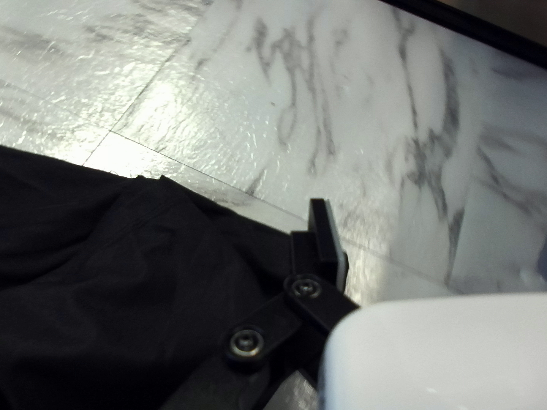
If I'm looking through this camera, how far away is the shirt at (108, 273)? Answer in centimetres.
Looks like 23.0 centimeters.
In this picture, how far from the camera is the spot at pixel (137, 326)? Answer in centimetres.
20.9 centimeters.
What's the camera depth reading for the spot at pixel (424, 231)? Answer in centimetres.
Approximately 34.1 centimeters.
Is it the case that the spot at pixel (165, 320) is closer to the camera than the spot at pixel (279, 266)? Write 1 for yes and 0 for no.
1
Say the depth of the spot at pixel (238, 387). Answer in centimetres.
Depth: 8.7 centimeters.
